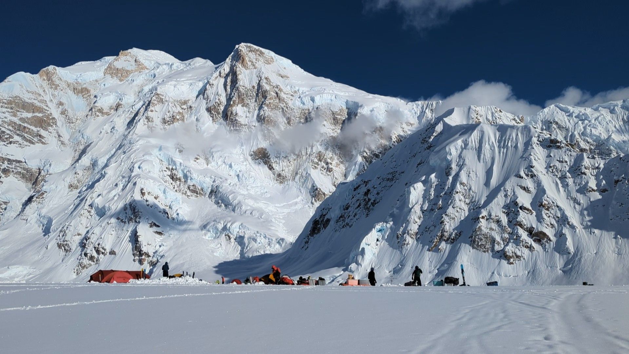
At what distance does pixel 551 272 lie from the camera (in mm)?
52844

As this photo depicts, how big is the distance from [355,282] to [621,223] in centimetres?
3435

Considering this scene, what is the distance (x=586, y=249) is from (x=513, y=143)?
19.0 m

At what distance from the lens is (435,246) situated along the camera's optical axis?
6091cm

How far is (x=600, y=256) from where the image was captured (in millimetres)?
52156

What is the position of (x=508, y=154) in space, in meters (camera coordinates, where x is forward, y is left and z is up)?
(66.50, -26.78, 3.10)

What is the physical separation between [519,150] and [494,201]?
10082 mm

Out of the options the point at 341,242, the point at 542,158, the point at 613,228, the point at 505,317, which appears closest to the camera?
the point at 505,317

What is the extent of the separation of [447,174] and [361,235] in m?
15.2

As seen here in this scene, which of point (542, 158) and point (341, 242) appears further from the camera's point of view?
point (341, 242)

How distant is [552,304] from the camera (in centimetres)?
1241

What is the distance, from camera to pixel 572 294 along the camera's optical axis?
1605cm

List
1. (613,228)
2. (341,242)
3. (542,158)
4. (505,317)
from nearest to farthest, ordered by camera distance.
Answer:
(505,317) → (613,228) → (542,158) → (341,242)

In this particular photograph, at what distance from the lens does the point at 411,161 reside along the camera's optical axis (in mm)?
78875

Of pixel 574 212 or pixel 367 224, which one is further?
pixel 367 224

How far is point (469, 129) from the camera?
73438 mm

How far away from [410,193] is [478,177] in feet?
30.8

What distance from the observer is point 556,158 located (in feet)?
208

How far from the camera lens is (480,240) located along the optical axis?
5791cm

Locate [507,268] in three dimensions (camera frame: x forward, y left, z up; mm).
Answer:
(54594, -21914, -10335)

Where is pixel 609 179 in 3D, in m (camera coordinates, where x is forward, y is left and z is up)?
(58.91, -36.02, -0.30)

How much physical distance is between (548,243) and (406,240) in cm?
1708

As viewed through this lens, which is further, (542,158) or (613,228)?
(542,158)
